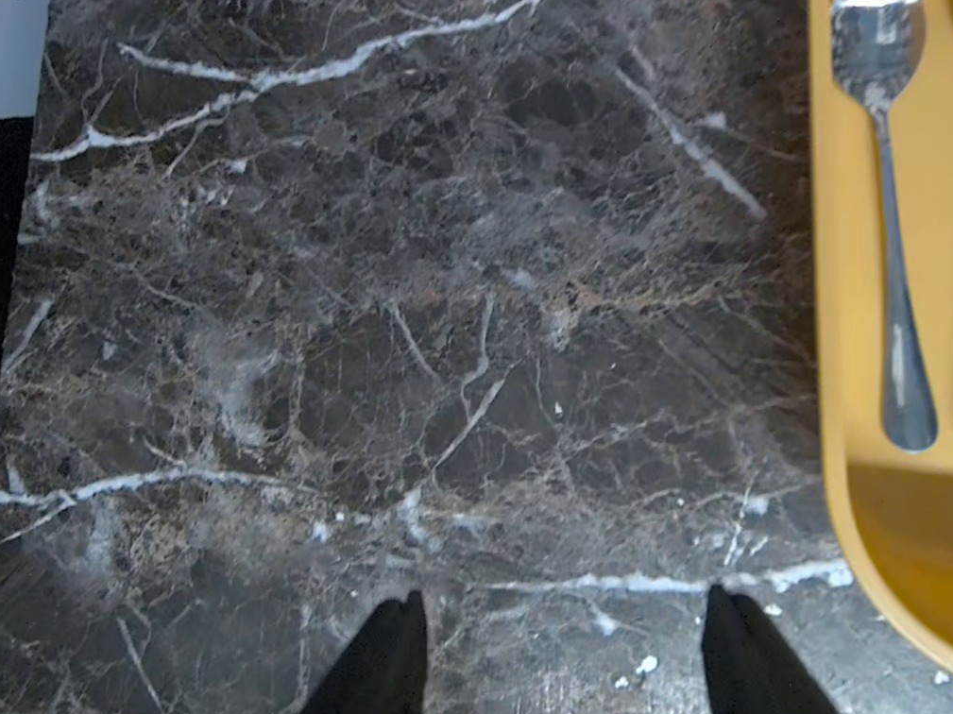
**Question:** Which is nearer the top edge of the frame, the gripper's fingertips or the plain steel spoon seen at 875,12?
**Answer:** The plain steel spoon seen at 875,12

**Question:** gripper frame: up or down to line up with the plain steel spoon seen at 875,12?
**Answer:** Up

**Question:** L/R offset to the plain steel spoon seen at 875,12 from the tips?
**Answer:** Right: 11.4 centimeters

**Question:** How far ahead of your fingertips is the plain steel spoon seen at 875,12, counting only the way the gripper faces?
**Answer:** Approx. 17.7 centimeters

